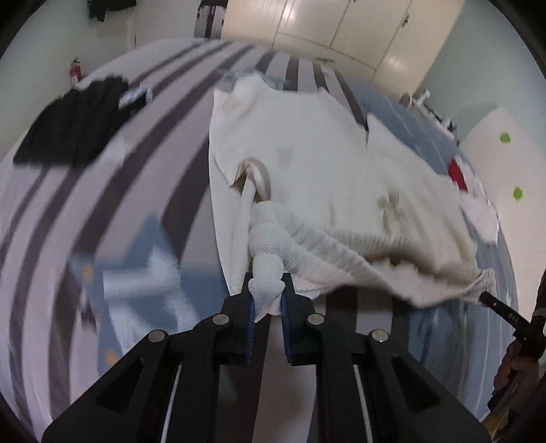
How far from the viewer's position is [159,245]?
0.579ft

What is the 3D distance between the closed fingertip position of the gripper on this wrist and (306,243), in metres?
0.049

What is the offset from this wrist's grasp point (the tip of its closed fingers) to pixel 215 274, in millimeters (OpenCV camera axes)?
(-47, 9, 49)

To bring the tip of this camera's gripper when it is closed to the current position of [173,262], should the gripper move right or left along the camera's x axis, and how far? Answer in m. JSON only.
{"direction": "left", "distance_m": 0.086}

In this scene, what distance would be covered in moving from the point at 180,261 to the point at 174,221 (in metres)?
0.042

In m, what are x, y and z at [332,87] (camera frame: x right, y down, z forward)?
(0.193, -0.416, 0.516)

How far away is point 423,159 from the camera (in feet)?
1.506

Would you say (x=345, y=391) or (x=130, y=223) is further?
(x=130, y=223)

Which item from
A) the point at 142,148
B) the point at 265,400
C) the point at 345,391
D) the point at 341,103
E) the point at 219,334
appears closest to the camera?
the point at 345,391

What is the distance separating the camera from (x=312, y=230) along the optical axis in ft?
0.534

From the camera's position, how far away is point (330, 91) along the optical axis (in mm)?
486

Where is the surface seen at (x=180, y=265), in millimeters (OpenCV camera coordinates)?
(-79, 36, 173)

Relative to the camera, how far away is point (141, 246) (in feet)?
0.558

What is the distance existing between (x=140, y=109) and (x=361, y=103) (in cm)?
58.0

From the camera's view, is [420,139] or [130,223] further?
[420,139]

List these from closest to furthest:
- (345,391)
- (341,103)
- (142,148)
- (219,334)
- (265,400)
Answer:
(345,391), (219,334), (265,400), (142,148), (341,103)

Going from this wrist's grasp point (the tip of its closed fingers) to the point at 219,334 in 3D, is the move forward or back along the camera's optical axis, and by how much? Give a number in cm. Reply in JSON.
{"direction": "back", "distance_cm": 6.0}

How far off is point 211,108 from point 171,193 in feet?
0.611

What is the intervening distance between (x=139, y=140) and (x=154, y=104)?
0.106 meters

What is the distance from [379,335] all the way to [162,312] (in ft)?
0.521

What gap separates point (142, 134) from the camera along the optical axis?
0.782 ft

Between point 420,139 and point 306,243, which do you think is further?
point 420,139

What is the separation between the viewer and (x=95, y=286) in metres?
0.137

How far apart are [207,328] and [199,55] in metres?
0.680

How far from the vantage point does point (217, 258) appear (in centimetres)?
18.7

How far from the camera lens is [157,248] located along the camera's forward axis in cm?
17.5

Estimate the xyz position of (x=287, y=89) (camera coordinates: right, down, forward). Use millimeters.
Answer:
(43, -313, 413)
